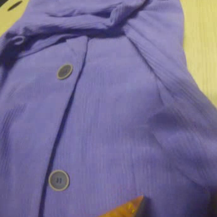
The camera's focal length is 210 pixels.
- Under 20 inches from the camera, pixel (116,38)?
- yes
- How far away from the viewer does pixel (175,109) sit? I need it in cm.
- 15.8 centimeters
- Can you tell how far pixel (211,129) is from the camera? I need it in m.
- 0.141 meters
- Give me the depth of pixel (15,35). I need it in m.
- 0.260 meters
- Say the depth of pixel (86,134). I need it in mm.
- 186 millimeters
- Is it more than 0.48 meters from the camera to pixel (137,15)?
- no
